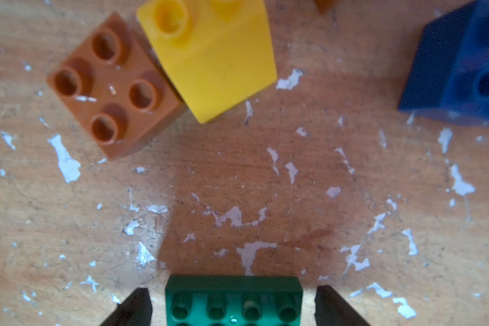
How far am I from the dark green flat brick, measured at the fingertips?
0.010 meters
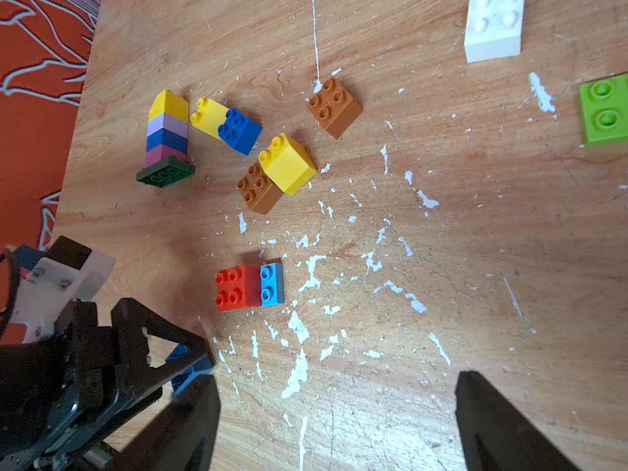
How far am I from the dark green plate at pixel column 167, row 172, measured at the fingertips?
a) 0.330 meters b) 0.600 meters c) 1.091 meters d) 1.982 meters
a) 0.330 meters
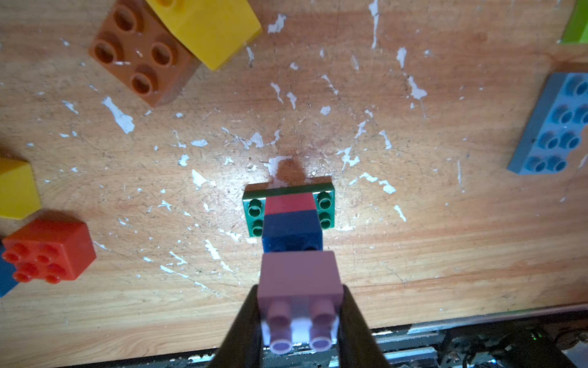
How far am I from the flat base brick at pixel column 324, row 206, measured at the fingertips?
a) 0.309 meters b) 0.104 meters c) 0.060 meters d) 0.179 meters
c) 0.060 meters
